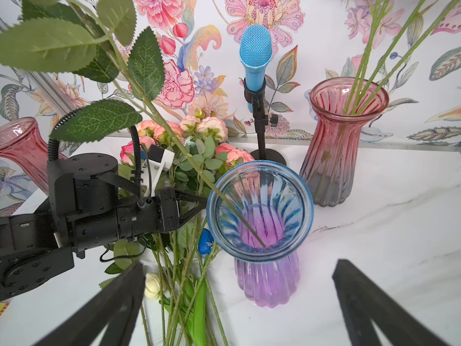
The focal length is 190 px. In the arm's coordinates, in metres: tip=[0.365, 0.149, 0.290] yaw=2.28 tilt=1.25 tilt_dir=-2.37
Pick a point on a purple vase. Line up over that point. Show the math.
Purple vase: pixel (268, 284)
Going straight down, the gripper lands at: (268, 339)
Gap right in the image: about 0.009 m
Gap up in the image: about 0.046 m
Image right, in the arm's axes = (cos(yaw), sin(yaw)) = (cos(2.28), sin(2.28)) = (-0.651, 0.759)
Image up, in the arm's axes = (-sin(yaw), cos(yaw)) = (-0.759, -0.651)
Move = gap right * image right + gap up * image up = 0.009 * (-0.651, 0.759) + 0.046 * (-0.759, -0.651) = (-0.041, -0.023) m
New position = tip + move = (0.365, 0.149) + (-0.041, -0.023) = (0.324, 0.126) m
Distance to move = sqrt((-0.041)^2 + (-0.023)^2) = 0.047 m
Lined up to begin with (within 0.02 m)? 0.047 >= 0.02, so no
